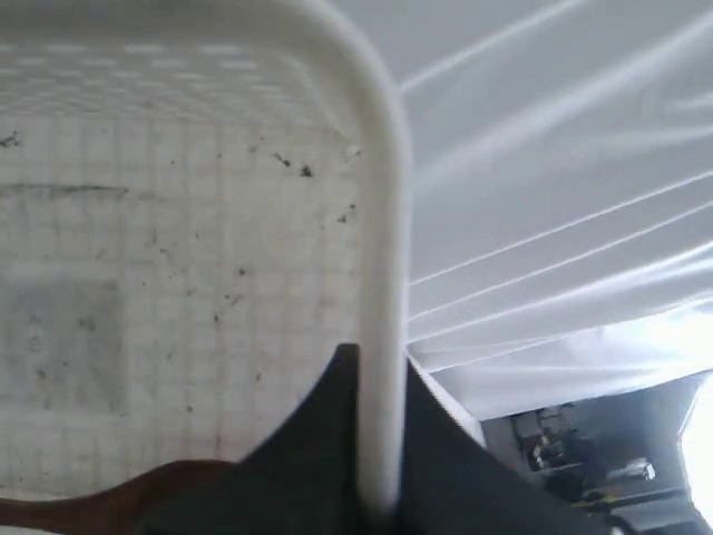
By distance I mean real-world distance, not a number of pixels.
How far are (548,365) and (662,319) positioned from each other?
0.28 meters

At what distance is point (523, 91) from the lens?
2.389 feet

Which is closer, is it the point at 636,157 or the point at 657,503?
the point at 636,157

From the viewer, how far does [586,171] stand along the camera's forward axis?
2.859 feet

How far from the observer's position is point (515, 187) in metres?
0.87

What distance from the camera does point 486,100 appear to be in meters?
0.73

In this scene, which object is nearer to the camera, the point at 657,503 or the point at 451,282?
the point at 451,282

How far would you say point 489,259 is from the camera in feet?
3.28

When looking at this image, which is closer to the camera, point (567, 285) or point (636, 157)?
point (636, 157)

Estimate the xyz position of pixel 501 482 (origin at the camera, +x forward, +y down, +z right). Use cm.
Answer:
(6.7, 2.9, 1.8)

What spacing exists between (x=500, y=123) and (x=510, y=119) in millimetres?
14

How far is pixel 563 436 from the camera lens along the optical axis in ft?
5.89

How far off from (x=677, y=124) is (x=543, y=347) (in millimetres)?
641

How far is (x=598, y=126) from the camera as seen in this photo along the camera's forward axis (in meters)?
0.80

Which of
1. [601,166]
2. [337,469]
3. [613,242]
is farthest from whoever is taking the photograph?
[613,242]

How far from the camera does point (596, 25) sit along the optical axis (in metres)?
0.67

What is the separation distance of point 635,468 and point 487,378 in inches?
29.84

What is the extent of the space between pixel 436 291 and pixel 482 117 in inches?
15.75

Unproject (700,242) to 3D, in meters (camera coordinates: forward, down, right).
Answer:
(1.079, -0.006, 0.670)

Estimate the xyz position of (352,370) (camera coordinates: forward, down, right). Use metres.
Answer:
(0.099, 0.023, -0.001)

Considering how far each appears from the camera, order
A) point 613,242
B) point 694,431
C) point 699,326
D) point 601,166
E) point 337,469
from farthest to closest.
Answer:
point 694,431, point 699,326, point 613,242, point 601,166, point 337,469

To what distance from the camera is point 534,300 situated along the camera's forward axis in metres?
1.14

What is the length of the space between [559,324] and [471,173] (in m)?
0.58
